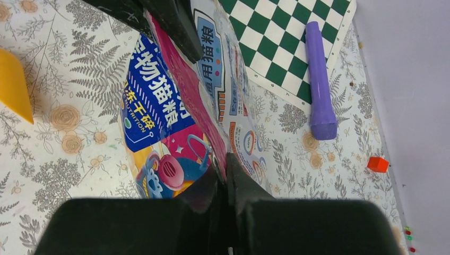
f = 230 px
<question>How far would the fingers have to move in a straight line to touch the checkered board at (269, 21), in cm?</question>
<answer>38.8 cm</answer>
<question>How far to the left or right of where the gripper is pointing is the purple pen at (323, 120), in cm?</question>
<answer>right by 17.8 cm</answer>
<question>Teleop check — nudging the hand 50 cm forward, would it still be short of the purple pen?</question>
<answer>no</answer>
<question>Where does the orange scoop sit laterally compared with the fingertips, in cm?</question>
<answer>left by 26.9 cm</answer>
